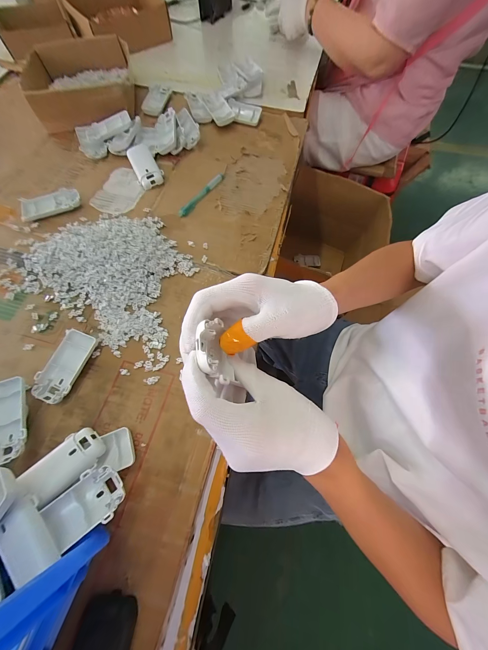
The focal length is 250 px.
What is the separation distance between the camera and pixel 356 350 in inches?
17.81

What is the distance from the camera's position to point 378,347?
41.9 cm

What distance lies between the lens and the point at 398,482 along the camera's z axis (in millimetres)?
310

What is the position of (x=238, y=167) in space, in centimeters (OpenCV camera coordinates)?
(-1.1, -31.7, 49.8)

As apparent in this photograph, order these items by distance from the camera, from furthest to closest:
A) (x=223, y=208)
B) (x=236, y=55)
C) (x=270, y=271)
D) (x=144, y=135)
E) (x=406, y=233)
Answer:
1. (x=406, y=233)
2. (x=236, y=55)
3. (x=144, y=135)
4. (x=223, y=208)
5. (x=270, y=271)

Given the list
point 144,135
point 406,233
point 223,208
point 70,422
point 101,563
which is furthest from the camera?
point 406,233

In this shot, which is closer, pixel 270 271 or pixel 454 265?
pixel 454 265

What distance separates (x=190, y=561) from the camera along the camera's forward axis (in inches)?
10.78

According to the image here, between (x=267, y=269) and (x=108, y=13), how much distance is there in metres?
0.819

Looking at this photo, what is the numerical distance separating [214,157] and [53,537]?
61.9 cm

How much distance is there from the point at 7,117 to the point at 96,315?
60.8cm

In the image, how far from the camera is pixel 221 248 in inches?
16.74

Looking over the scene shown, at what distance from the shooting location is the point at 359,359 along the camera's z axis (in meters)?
0.434

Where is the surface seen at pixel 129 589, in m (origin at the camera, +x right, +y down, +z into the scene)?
(-0.120, 0.277, 0.258)

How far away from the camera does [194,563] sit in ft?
0.899

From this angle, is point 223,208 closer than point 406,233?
Yes

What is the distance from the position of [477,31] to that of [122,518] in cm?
106.1

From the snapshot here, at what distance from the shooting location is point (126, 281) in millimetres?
375

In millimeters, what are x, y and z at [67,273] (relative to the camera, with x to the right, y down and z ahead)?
(-275, -80, 385)

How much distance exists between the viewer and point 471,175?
52.79 inches

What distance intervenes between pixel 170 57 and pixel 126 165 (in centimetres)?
37.9

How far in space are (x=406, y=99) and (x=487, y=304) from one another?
2.119 feet

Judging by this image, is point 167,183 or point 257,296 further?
point 167,183
